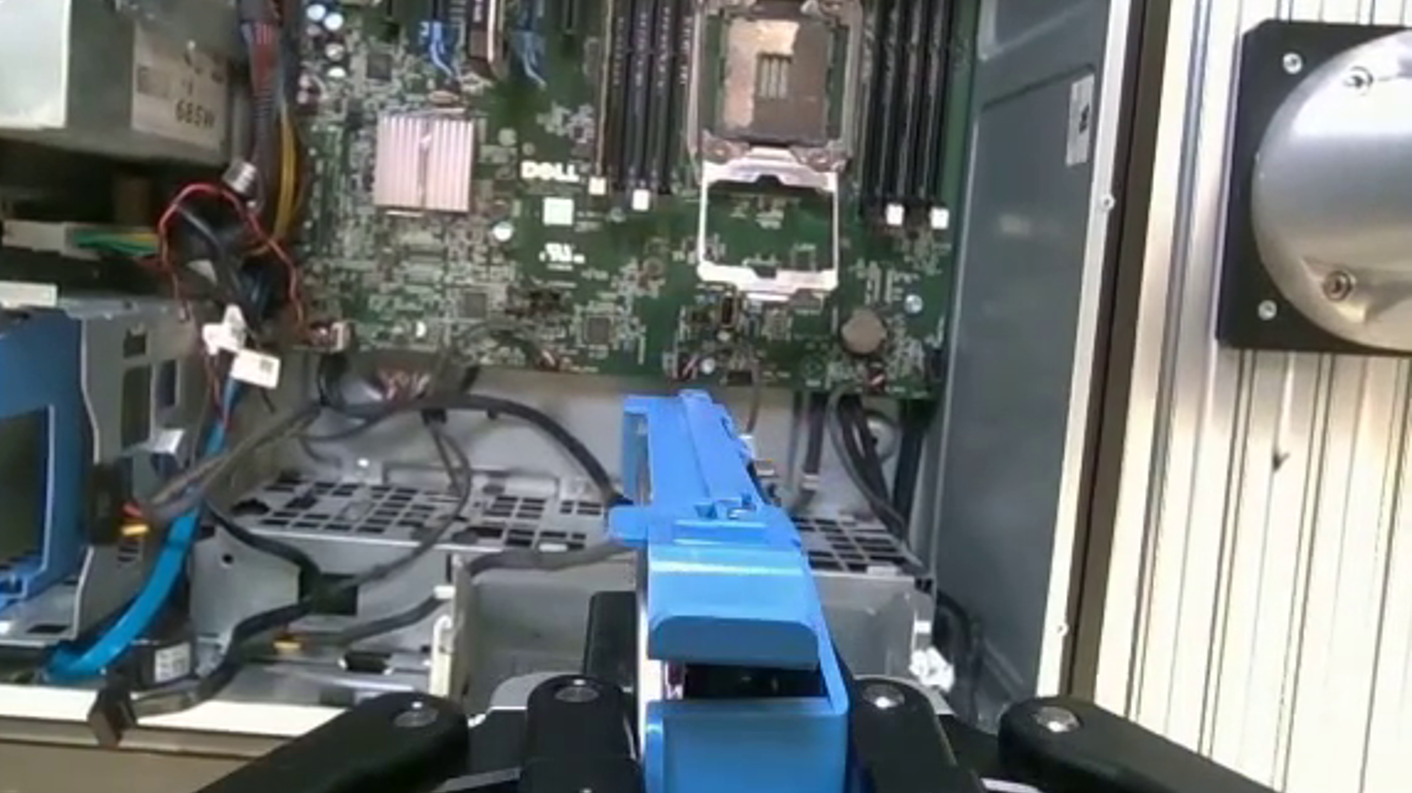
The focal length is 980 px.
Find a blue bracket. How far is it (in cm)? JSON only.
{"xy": [747, 774], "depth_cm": 10.4}
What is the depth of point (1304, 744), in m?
0.496
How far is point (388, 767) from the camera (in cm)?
9.9
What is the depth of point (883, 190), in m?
0.454
